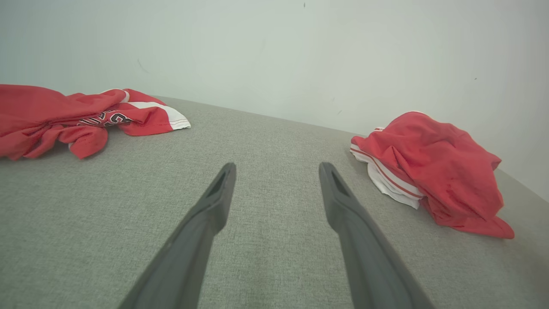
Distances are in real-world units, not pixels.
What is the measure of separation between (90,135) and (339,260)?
0.32 meters

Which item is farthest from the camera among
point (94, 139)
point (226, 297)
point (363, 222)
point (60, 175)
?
point (94, 139)

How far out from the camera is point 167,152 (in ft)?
0.92

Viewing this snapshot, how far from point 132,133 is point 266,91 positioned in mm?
410

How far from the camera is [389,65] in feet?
1.97

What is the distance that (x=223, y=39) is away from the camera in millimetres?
548

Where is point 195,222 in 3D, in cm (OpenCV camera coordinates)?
(-2.8, 2.0, 7.2)

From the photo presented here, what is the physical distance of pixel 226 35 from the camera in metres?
0.54

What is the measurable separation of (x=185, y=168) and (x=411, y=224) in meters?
0.30

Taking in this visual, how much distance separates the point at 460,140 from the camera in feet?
0.89

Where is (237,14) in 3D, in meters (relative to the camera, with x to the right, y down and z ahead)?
(-0.100, -0.384, 0.522)

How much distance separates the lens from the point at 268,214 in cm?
23.1

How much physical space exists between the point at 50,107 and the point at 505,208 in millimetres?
710

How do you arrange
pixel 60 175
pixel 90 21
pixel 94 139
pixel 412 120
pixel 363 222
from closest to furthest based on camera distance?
pixel 363 222 < pixel 60 175 < pixel 94 139 < pixel 412 120 < pixel 90 21

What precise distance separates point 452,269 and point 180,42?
0.71 metres

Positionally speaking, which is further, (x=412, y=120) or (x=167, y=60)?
(x=167, y=60)

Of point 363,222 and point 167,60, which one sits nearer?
point 363,222

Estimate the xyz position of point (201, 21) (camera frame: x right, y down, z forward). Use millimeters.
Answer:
(-194, -371, 525)

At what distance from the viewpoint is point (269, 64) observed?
58.5 cm

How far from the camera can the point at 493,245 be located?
0.882 ft

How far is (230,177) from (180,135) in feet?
0.85

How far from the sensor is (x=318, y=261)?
20.2 centimetres

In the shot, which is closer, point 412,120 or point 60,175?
point 60,175
